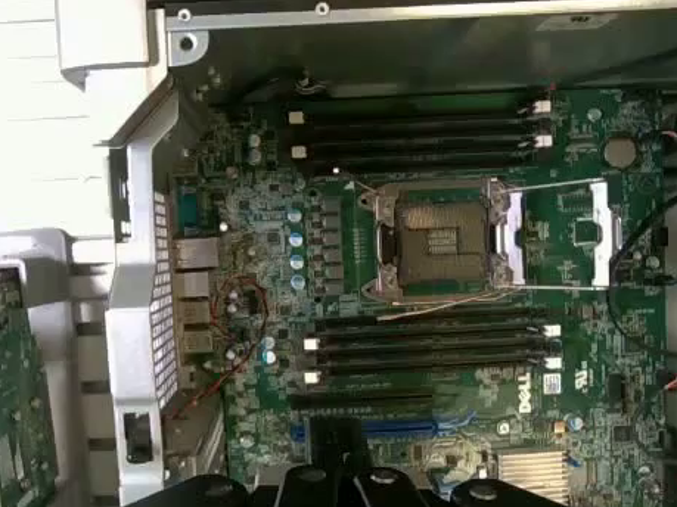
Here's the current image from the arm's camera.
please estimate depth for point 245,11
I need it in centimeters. Its depth is about 21.4 centimeters.
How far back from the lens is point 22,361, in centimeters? Approximately 32.6 centimeters.
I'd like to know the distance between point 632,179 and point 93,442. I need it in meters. ~0.390 meters
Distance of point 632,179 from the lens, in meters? That's 0.381 meters.
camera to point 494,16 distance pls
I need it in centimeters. It's 23.3 centimeters away.
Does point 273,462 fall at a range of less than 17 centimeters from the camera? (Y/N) N
